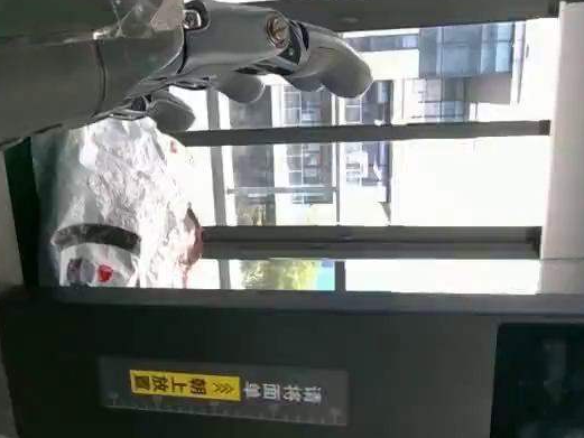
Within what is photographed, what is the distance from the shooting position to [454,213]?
1341 millimetres

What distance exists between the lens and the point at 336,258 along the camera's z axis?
1.40 metres

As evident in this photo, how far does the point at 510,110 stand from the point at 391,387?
3.660ft

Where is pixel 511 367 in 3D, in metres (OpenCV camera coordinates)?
(0.137, 0.094, 0.312)

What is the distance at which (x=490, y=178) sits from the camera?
130.2 centimetres

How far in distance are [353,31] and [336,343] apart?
3.547 feet

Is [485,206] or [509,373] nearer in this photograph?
[509,373]

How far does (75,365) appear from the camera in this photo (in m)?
0.34

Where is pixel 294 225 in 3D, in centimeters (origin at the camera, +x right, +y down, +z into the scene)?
(0.3, 1.9, 140.8)

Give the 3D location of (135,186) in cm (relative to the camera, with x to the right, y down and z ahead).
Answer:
(-15.0, -3.1, 44.8)

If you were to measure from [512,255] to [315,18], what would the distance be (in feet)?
2.68

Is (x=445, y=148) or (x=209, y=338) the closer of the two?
(x=209, y=338)

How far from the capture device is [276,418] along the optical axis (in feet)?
1.07

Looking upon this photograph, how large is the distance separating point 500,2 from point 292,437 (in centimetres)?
117.6

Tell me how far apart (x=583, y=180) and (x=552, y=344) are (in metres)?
1.03

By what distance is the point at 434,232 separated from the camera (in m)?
1.35

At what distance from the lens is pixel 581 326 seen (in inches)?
12.09

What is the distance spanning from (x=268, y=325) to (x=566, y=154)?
110.3 centimetres

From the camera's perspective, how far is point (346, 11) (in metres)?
1.21

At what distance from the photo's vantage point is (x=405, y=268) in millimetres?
1383
